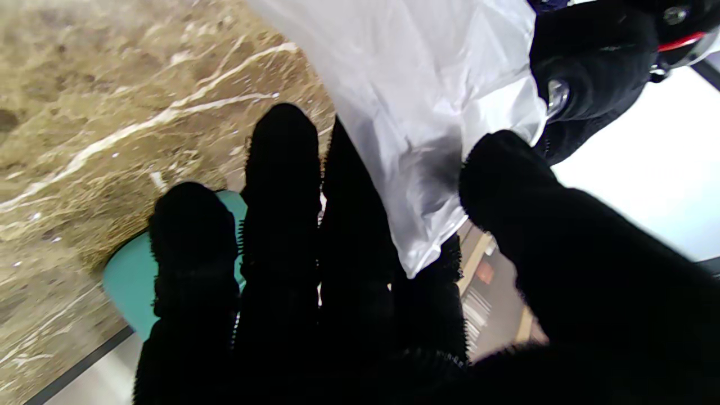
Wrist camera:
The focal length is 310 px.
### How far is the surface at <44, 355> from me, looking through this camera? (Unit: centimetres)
32.0cm

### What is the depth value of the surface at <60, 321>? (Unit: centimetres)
29.0cm

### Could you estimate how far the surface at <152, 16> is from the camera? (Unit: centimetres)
13.7cm

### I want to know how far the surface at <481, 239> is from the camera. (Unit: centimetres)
89.7cm

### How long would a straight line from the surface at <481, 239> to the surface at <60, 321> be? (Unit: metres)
0.898m

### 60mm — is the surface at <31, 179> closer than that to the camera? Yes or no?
no

